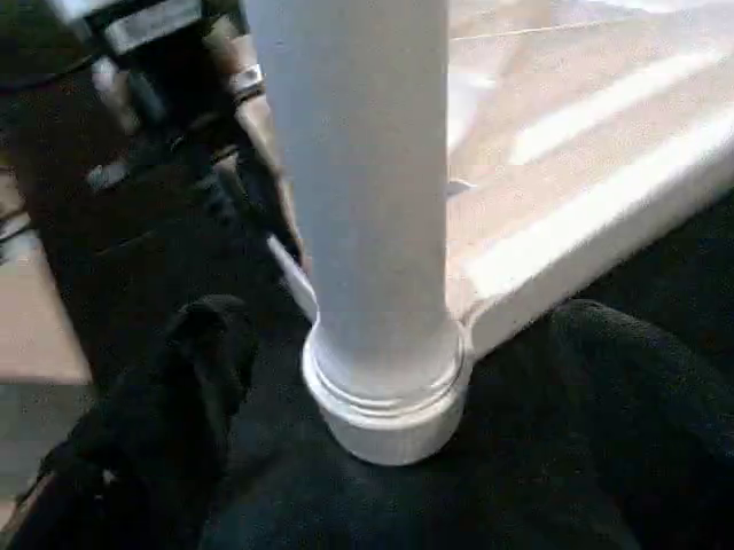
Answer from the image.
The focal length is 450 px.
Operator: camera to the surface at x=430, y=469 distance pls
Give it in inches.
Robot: Around 7.2 in
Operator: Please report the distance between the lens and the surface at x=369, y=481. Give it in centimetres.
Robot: Around 18.3 cm
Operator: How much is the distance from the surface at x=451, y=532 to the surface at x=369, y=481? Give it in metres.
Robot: Around 0.036 m
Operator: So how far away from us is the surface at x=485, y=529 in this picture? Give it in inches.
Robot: Around 6.5 in
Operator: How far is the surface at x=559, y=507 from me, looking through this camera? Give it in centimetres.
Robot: Around 16.9 cm
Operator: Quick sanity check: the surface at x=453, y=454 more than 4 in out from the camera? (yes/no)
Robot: Yes
